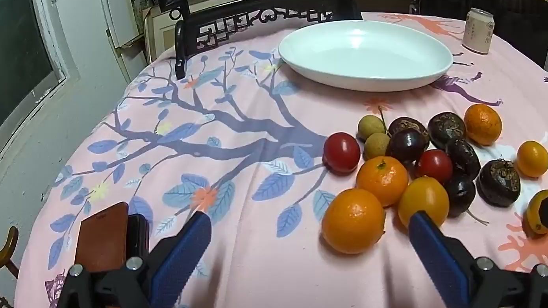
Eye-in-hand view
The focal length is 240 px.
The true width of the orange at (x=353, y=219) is 4 cm.
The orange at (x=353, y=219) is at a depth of 13 cm.
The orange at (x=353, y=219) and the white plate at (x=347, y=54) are 29 cm apart.
